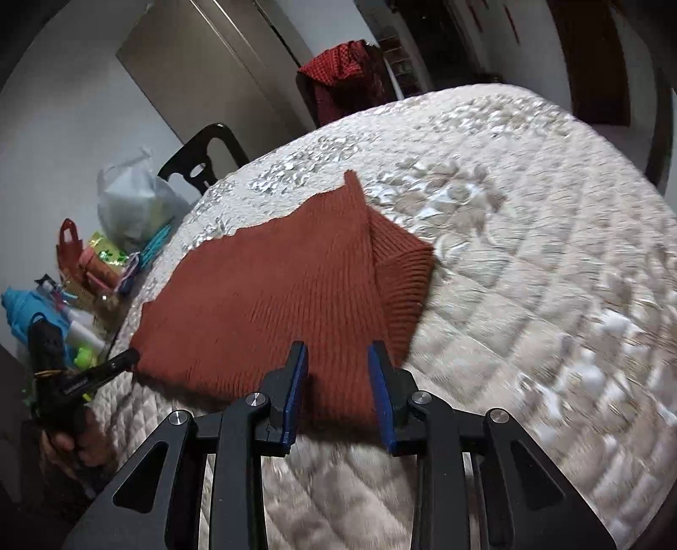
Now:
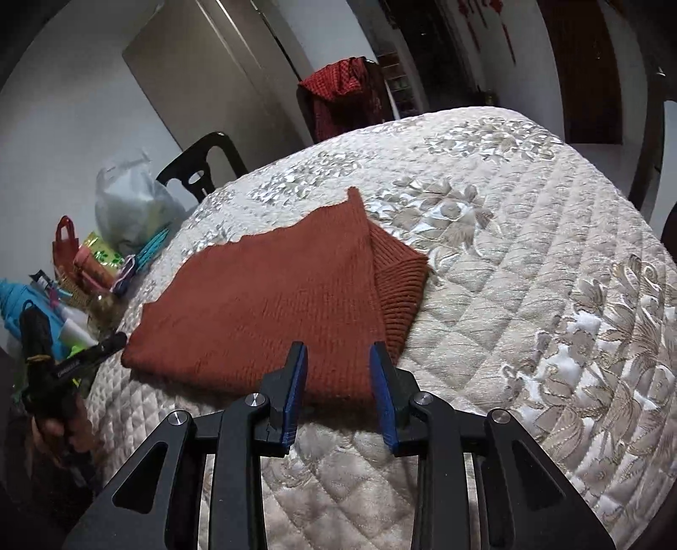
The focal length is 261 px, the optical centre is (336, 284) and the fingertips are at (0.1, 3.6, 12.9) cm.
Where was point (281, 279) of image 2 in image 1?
[279, 273]
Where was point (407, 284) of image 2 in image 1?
[410, 280]
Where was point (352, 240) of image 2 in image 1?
[350, 228]
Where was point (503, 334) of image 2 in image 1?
[520, 338]
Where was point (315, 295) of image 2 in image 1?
[314, 290]
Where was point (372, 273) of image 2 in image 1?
[372, 266]
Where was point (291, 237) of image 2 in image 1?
[288, 228]
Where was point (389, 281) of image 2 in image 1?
[391, 275]
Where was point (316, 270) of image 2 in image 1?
[313, 263]
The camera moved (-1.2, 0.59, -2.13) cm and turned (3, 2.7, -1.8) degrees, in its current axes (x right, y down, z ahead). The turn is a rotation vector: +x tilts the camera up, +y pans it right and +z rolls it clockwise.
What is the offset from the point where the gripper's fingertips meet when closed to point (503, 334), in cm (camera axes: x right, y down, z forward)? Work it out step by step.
Match in image 1: (520, 338)
Lens distortion: noticeable, but triangulation still works here
With the camera's turn undone = (520, 338) rotated by (-3, -2.7, 1.8) degrees = (502, 356)
Parallax in y = 356 − 334 = 22 px
Pixels from centre = 356 − 284 = 72 px
Depth = (focal length × move down − pixels from centre × move ahead) / parallax = (261 × 0.59 − 72 × (-2.13)) / 22 = (153.99 − (-153.36)) / 22 = 307.35 / 22 = 14.0 cm
Right of the camera ≈ 10.7 cm
Down from the camera ≈ 3.2 cm
From the fingertips = (right, down, depth) − fingertips = (10.7, 3.2, 14.0) − (0.1, 3.6, 12.9) = (10.6, -0.4, 1.1) cm
Is that point where the fingertips would close? no
